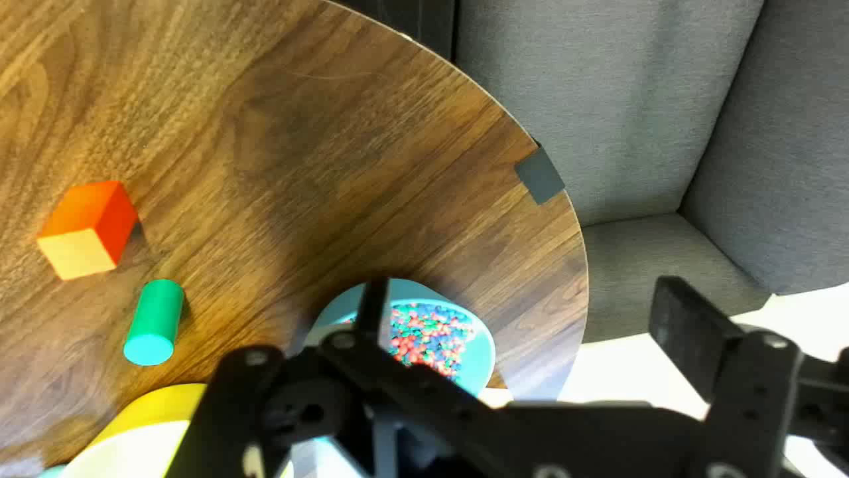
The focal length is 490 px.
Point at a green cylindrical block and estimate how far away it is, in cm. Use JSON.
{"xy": [148, 346], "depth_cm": 32.5}
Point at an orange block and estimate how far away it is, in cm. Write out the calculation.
Pixel: (83, 236)
Edge pixels: (37, 240), (137, 218)
Apparent span = √((137 − 37)² + (240 − 218)²) = 102 px
Actual span ≈ 6.2 cm
Depth = focal length × actual span ÷ apparent span = 490 × 6.2 ÷ 102 = 29.8 cm
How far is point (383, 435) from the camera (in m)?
0.097
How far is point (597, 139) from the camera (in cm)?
127.1
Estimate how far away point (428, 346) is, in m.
0.436
